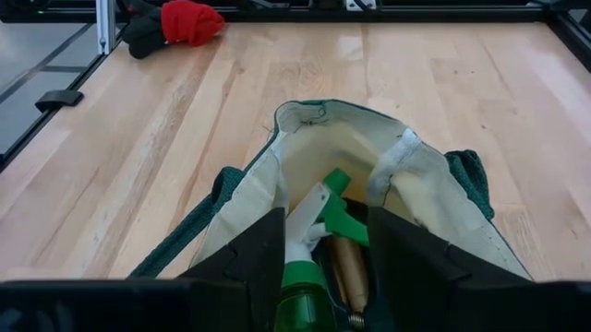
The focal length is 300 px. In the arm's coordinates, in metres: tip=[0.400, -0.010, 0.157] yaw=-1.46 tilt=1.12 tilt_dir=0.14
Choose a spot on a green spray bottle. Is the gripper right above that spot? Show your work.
Green spray bottle: pixel (309, 276)
Going straight down, the gripper lands at: (322, 291)
Error right in the picture ≈ -0.007 m
Error up in the picture ≈ 0.009 m
Picture right, in the arm's axes = (cos(yaw), sin(yaw)) = (cos(-1.46), sin(-1.46)) = (0.111, -0.994)
Picture up, in the arm's axes = (-sin(yaw), cos(yaw)) = (0.994, 0.111)
Move = error right × picture right + error up × picture up = -0.007 × (0.111, -0.994) + 0.009 × (0.994, 0.111) = (0.008, 0.008) m
Goal = tip + move = (0.400, -0.010) + (0.008, 0.008) = (0.408, -0.002) m
Length of the move = √(0.008² + 0.008²) = 0.011 m
Lined up (within 0.02 m)? 0.011 < 0.02, so yes
